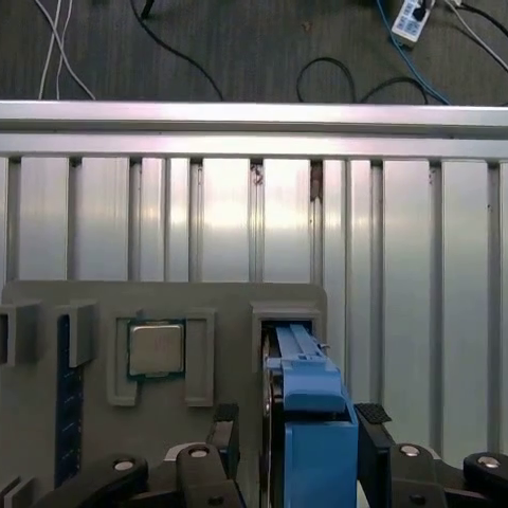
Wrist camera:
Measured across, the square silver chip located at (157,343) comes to 3.2 centimetres.
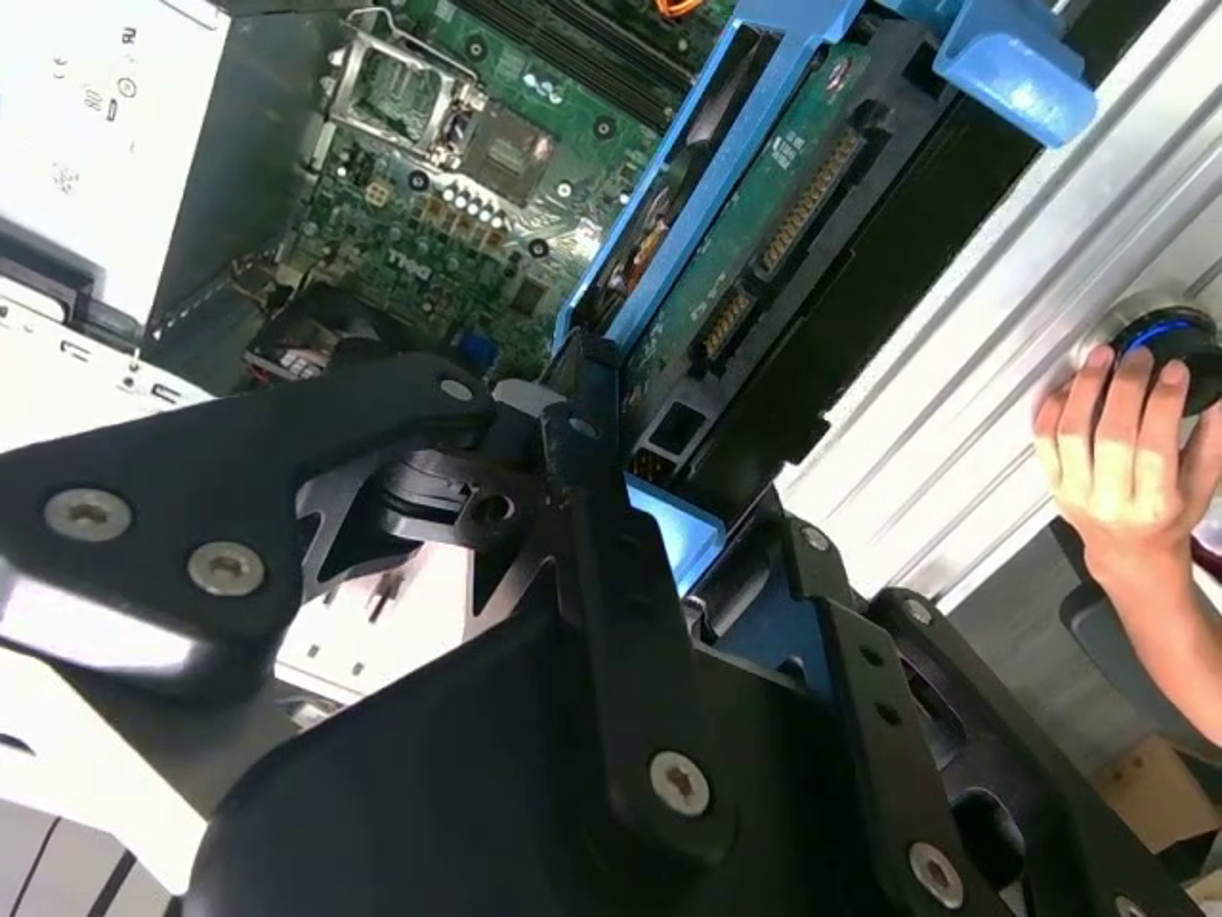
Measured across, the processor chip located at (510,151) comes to 4.2 centimetres.
